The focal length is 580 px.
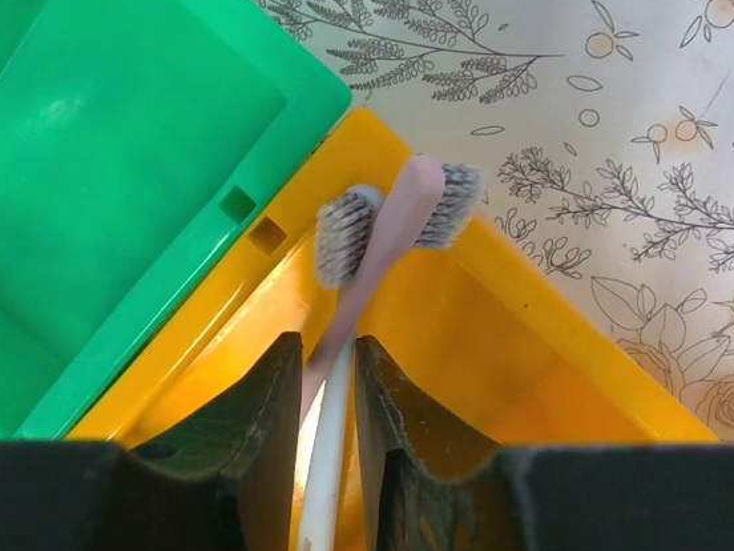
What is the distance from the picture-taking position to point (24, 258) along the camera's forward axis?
0.213m

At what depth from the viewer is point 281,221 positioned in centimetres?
12.6

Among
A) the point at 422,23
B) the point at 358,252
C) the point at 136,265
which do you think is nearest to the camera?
the point at 358,252

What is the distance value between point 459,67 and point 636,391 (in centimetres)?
11.6

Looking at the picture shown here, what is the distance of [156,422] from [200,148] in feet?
0.356

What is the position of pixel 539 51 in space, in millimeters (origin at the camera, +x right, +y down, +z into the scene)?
(56, -73, 191)

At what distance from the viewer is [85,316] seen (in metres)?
0.217

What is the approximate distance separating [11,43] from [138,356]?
0.426ft

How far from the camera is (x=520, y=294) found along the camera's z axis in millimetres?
128

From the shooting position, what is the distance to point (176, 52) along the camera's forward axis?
192mm

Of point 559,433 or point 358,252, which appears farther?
point 559,433

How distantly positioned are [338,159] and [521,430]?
5.18 inches

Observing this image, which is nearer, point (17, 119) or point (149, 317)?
point (149, 317)

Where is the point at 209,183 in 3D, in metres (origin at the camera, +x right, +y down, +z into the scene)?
(-0.057, -0.033, 0.203)

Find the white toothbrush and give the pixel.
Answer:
(330, 455)

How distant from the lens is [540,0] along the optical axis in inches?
7.37

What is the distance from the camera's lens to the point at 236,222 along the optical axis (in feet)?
0.418

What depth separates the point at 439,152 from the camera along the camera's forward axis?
19.9 centimetres
